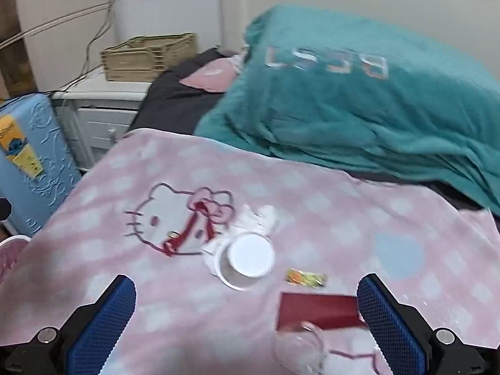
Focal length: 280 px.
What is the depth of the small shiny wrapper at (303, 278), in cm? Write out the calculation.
Physical size: about 5.0 cm
Endpoints: (286, 275), (325, 282)
Apparent size = sqrt((325 - 286)^2 + (282 - 275)^2) = 40 px
Distance = focal length * physical size / apparent size = 280 * 5.0 / 40 = 35.0 cm
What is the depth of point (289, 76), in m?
0.42
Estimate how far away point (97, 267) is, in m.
0.35
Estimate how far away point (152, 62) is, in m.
0.73
